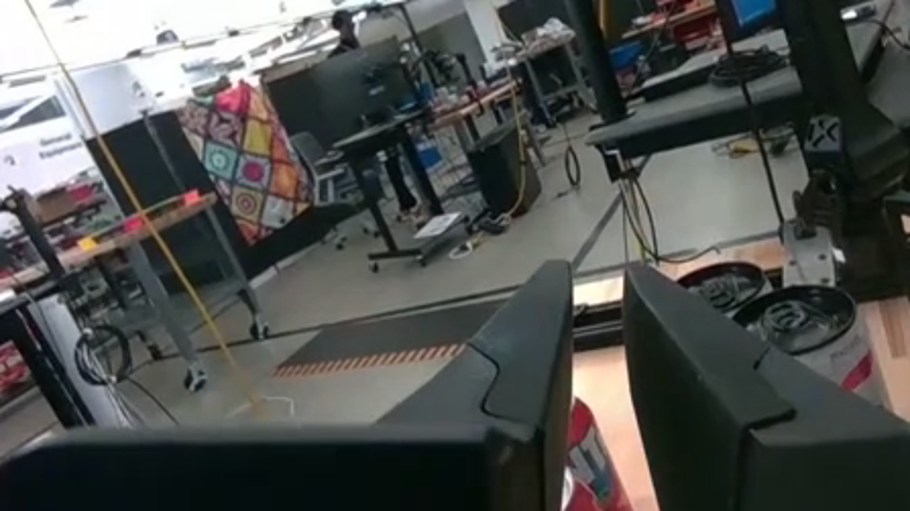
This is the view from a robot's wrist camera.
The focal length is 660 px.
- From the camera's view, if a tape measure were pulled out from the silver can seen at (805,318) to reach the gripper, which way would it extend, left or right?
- Left
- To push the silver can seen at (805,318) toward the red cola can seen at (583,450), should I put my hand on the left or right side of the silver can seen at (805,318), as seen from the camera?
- Right
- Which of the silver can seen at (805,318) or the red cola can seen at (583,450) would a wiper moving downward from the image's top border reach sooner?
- The silver can
